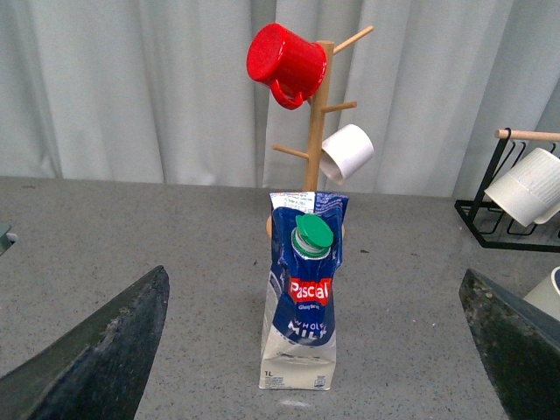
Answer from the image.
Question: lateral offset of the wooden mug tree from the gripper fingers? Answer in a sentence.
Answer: My estimate is 1.7 in right.

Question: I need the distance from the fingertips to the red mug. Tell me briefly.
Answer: Around 13.2 in, I'd say.

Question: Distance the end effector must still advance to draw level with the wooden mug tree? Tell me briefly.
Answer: Still 15.3 in.

